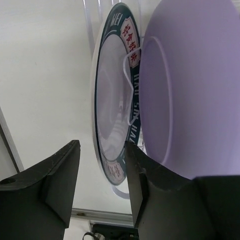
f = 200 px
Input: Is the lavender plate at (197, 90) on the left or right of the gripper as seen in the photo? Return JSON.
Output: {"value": "right"}
